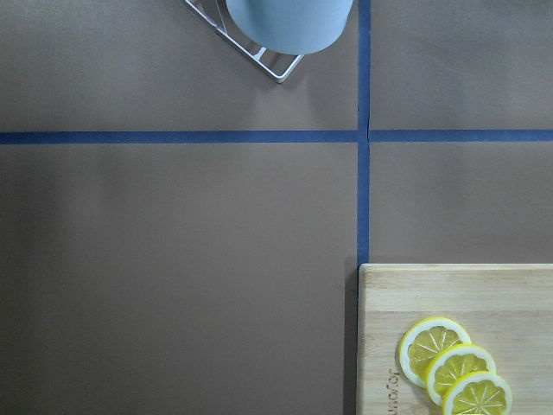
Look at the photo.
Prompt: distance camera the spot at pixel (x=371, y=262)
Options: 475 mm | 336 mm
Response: 336 mm

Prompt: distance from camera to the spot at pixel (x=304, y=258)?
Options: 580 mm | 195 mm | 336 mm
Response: 336 mm

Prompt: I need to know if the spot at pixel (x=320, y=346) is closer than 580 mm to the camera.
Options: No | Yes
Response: Yes

